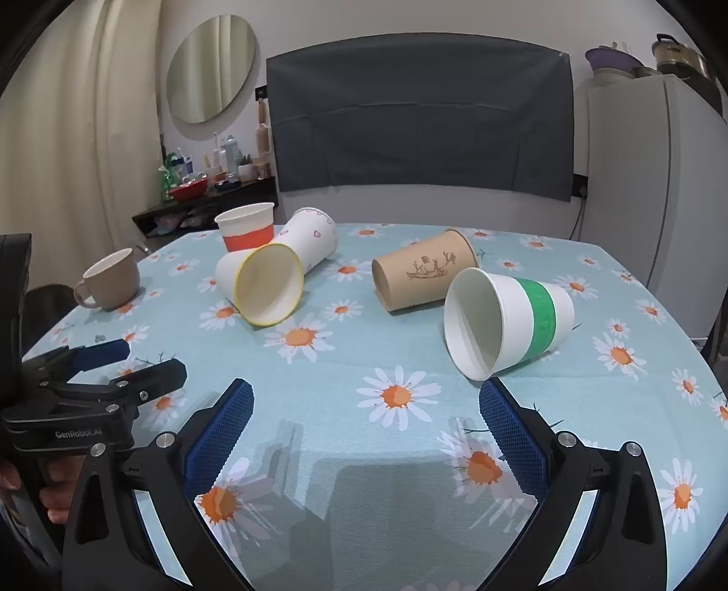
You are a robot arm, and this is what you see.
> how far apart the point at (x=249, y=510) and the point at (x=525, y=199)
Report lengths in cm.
110.1 centimeters
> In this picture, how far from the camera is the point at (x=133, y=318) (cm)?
28.2 centimeters
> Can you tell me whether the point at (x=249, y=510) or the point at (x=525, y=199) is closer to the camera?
the point at (x=249, y=510)
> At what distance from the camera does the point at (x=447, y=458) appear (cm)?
13.6 centimeters
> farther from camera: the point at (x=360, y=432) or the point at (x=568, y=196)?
the point at (x=568, y=196)
